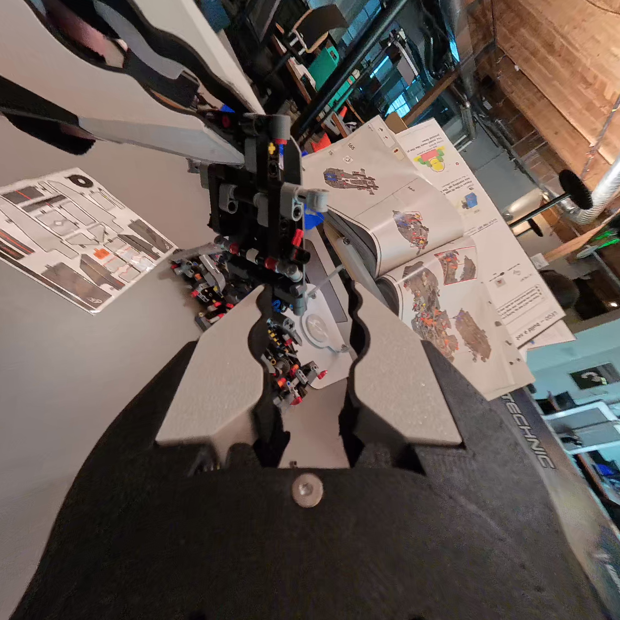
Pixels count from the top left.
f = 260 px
The estimated depth of the spot at pixel (x=110, y=470) from the camera is 2.2 in.
The estimated depth of the spot at pixel (x=280, y=246) from the camera is 5.4 in.
The z-distance from the camera to the spot at pixel (x=10, y=431) is 7.9 in.
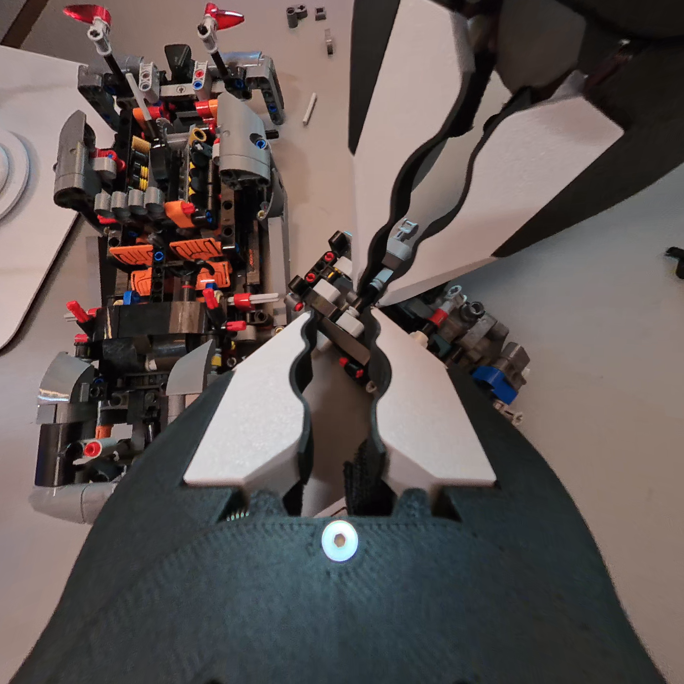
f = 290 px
The estimated depth of the spot at pixel (x=47, y=31) from the camera is 9.1 in.
The estimated depth of the spot at pixel (x=500, y=70) from the camera is 3.6 in.
The z-distance from the camera to the spot at pixel (x=196, y=257) is 6.3 in.
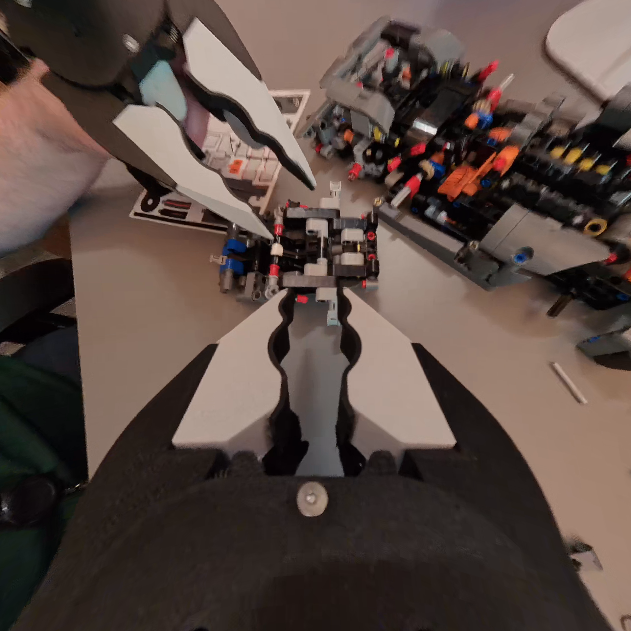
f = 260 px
The estimated depth of the spot at pixel (x=406, y=226) from the camera is 7.3 in.
The estimated depth of the spot at pixel (x=54, y=189) from the camera is 9.6 in.
The z-distance from the camera to the spot at pixel (x=574, y=515) is 5.3 in.
